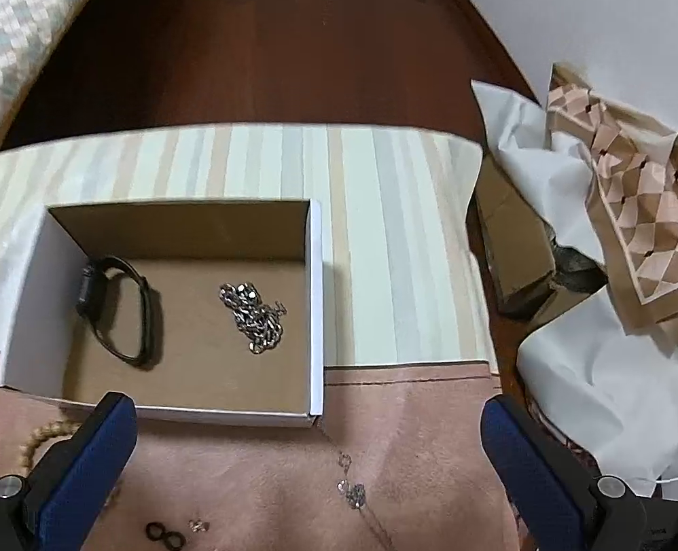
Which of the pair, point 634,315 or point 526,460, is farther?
point 634,315

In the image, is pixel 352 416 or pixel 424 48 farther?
pixel 424 48

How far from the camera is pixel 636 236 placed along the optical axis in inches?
22.26

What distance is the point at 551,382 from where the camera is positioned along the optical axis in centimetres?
60.0

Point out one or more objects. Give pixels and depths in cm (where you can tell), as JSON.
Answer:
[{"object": "black watch", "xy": [121, 308], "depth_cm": 26.5}, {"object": "fine necklace", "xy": [355, 496]}, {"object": "silver chain", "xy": [254, 318]}, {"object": "striped mat", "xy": [393, 223], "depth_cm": 31.7}]

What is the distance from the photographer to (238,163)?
0.329m

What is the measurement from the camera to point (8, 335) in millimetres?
180

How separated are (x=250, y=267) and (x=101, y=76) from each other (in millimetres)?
1108

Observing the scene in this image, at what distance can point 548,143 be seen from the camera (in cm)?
70.8

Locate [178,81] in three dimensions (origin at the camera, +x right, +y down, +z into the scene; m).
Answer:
(-0.425, -0.526, 0.986)

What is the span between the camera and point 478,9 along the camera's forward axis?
1170mm

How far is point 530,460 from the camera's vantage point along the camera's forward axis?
78 millimetres

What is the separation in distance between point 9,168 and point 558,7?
112.4 centimetres

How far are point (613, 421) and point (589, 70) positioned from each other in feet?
2.369

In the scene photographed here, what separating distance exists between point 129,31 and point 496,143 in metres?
1.197

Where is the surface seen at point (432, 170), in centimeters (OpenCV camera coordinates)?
(8.0, -8.9, 34.3)

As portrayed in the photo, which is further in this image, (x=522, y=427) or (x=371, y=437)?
(x=371, y=437)

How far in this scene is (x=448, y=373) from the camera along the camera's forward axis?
0.269 m
